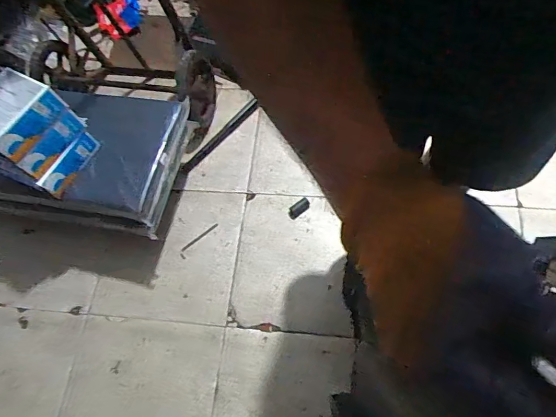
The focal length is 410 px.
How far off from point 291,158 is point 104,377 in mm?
800

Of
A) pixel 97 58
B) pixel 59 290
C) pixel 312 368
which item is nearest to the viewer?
pixel 312 368

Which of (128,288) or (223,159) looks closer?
(128,288)

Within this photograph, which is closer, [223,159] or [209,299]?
[209,299]

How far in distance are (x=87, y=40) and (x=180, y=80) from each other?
45.6 centimetres

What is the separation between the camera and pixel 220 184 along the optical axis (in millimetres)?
1314

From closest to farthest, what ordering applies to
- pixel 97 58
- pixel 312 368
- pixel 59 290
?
pixel 312 368
pixel 59 290
pixel 97 58

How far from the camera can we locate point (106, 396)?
1.094 meters

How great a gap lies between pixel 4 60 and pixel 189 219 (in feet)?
2.917

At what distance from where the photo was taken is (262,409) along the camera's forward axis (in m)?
1.030

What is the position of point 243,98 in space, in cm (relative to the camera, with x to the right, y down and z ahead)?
(-11.6, -37.6, 141.2)

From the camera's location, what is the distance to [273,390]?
1.045 meters

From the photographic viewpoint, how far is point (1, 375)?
1.129 meters

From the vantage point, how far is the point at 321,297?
1.131 m

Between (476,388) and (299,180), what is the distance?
39.58 inches

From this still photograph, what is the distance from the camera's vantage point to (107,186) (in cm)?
114.1

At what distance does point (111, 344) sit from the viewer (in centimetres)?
113.9

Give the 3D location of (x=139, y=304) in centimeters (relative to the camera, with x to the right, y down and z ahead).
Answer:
(-38.4, 26.8, 116.0)

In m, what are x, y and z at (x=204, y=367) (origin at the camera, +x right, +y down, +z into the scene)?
(-0.193, 0.417, 1.086)

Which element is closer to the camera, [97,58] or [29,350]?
[29,350]

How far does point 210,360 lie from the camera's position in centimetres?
109.0

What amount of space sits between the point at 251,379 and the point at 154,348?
27.4 cm

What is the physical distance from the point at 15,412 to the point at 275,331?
0.696m
